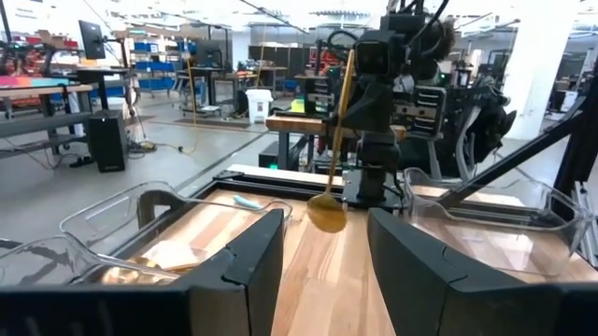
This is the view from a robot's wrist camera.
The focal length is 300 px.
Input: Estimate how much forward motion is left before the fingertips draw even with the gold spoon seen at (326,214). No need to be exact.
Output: ~22 cm
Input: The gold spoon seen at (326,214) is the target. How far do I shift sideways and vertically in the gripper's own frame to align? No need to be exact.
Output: 2 cm right, 12 cm down
